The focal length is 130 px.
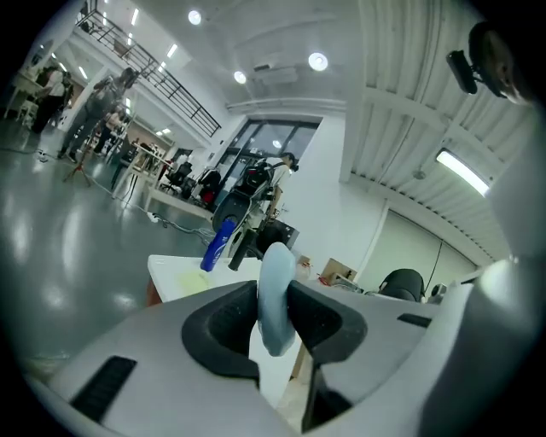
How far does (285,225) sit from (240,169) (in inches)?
126.77

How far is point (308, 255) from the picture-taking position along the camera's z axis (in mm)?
2623

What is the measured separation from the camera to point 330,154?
118.07 inches

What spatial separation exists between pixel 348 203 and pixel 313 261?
1471 mm

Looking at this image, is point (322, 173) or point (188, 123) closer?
point (322, 173)

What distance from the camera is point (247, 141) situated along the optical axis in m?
4.772

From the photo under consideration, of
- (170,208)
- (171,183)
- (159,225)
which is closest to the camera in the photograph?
(159,225)

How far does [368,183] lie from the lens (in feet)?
8.014

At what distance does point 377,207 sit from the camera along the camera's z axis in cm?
232.6

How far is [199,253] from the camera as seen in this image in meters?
1.417

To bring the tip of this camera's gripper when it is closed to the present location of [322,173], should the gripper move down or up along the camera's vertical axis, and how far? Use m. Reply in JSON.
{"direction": "up", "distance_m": 1.140}

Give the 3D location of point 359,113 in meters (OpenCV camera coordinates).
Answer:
(1.076, -1.283, 1.144)

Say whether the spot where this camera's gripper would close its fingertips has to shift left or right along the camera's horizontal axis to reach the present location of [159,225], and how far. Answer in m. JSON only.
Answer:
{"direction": "left", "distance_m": 1.445}

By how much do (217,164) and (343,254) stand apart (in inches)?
215.73

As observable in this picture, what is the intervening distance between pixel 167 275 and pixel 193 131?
638.5cm

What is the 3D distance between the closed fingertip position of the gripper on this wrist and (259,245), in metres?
2.264

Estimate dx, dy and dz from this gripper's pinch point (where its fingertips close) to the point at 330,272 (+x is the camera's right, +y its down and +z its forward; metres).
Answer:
(1.146, 1.031, 2.198)

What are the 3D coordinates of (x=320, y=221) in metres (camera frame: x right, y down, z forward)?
(1.050, 0.077, 2.708)

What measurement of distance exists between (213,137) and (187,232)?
5553 millimetres

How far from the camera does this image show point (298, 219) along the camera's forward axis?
2.890 m

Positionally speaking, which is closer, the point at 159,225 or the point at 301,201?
the point at 159,225

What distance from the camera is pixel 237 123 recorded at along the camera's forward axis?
193.55 inches

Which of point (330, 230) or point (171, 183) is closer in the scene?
point (330, 230)

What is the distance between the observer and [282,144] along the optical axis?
162.55 inches

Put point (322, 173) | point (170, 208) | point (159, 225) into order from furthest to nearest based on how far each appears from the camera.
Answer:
point (322, 173)
point (170, 208)
point (159, 225)

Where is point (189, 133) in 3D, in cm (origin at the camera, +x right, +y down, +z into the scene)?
(-344.8, -354.5, 428.8)

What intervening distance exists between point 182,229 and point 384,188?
12.935ft
